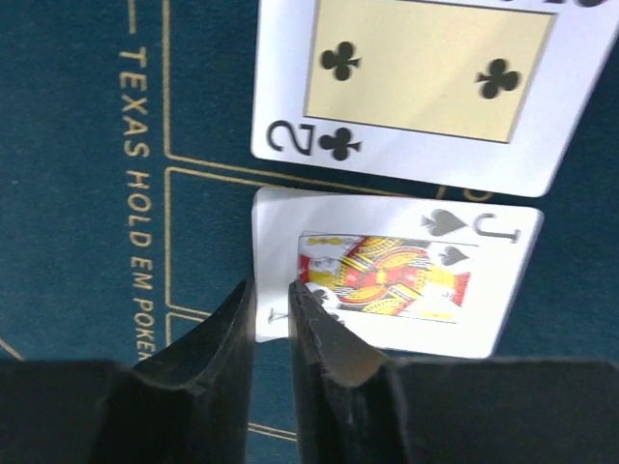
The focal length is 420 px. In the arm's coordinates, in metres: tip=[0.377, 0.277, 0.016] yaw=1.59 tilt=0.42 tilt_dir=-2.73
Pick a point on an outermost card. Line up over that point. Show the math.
Outermost card: pixel (419, 91)
Going straight down, the gripper lands at: (274, 280)
Offset right in the image ~ 0.042 m
Offset up in the image ~ 0.067 m
Image right, in the arm's axes = (cos(yaw), sin(yaw)) = (cos(1.59), sin(1.59)) = (-0.019, 1.000)
Image up, in the arm's axes = (-sin(yaw), cos(yaw)) = (-1.000, -0.019)
Move = offset right * image right + offset up * image up = 0.042 * (-0.019, 1.000) + 0.067 * (-1.000, -0.019) = (-0.068, 0.041) m
New position = tip + move = (0.377, 0.277) + (-0.068, 0.041) = (0.309, 0.318) m
Length of the move = sqrt((-0.068)**2 + 0.041**2) = 0.079 m
Lined up before moving (within 0.02 m)? 0.079 >= 0.02, so no
